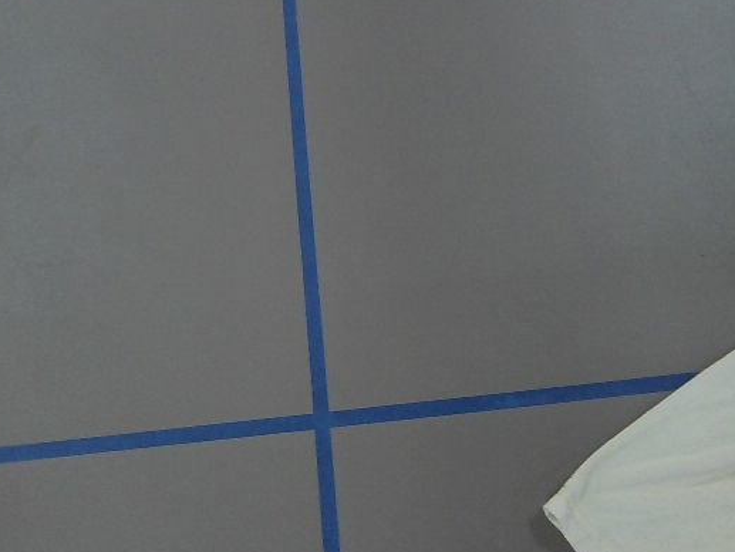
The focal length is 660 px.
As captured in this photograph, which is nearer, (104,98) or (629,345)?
(629,345)

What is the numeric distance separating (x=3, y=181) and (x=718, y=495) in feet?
1.68

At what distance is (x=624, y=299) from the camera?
43.1 cm

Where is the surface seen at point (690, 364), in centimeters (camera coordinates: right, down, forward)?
(20.2, 5.6, 41.9)

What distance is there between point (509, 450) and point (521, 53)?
0.28 metres

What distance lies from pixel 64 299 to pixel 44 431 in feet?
0.28

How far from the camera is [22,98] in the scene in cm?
48.3

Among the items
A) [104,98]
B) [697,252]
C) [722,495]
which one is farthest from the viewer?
[104,98]

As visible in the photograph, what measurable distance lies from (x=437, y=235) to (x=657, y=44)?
0.721ft

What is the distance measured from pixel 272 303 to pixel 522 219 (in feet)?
0.58

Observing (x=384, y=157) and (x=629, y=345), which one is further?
(x=384, y=157)

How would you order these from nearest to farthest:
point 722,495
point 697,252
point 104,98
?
point 722,495, point 697,252, point 104,98

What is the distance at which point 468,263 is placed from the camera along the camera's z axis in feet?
1.44

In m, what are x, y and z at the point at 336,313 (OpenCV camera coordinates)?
(-0.021, 0.025, 0.432)

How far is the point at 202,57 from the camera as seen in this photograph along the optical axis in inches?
19.32

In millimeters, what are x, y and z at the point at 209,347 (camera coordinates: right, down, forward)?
(-102, 47, 426)

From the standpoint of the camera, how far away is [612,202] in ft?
1.48

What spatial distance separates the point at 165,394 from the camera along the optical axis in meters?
0.42

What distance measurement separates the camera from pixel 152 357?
425 mm

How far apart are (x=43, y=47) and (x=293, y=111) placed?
0.20 m

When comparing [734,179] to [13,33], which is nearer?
[734,179]

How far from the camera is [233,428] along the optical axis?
41.1 cm

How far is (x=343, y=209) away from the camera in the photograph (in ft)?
1.49
